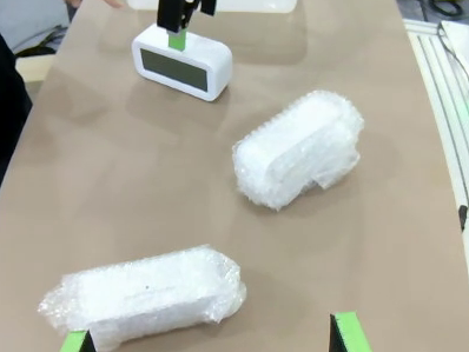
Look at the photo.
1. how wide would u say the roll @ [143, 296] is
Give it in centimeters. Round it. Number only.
7
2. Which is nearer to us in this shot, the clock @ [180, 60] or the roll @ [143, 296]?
roll
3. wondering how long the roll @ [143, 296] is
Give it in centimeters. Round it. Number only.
17
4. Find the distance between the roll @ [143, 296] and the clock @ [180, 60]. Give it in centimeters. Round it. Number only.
32
